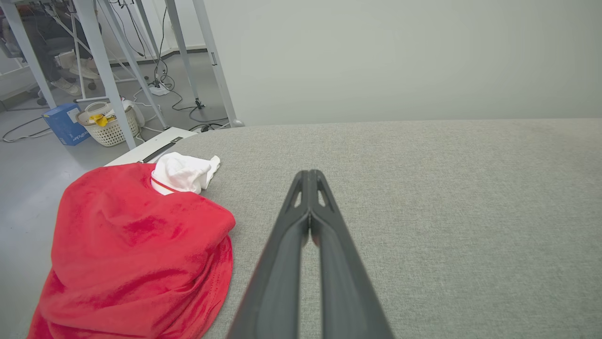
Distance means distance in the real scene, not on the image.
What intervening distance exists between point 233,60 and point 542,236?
0.652 meters

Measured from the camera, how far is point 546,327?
0.157 metres

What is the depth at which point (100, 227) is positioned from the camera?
0.230 m

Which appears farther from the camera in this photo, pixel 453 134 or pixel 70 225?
pixel 453 134

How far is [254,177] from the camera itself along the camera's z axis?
31.5 cm

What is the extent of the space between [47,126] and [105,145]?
68.2cm

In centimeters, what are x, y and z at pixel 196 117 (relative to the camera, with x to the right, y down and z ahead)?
(-57.4, -25.0, 126.2)

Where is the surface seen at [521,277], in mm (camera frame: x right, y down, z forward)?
(189, 98, 185)

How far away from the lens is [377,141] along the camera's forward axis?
1.180 ft

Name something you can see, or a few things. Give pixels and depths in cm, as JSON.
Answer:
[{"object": "garment", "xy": [132, 254], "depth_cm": 19.9}, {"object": "basket", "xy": [108, 125], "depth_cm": 100.1}, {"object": "blue box", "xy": [68, 125], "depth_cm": 106.4}]

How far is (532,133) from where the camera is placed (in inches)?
14.06

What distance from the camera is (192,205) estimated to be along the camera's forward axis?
237 mm

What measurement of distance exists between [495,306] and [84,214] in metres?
0.409

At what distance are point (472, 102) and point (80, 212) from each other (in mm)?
783

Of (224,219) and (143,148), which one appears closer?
(224,219)

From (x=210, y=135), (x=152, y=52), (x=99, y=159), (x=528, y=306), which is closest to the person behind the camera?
(x=528, y=306)

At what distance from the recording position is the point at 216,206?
23.8cm

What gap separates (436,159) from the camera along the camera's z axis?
0.309 m
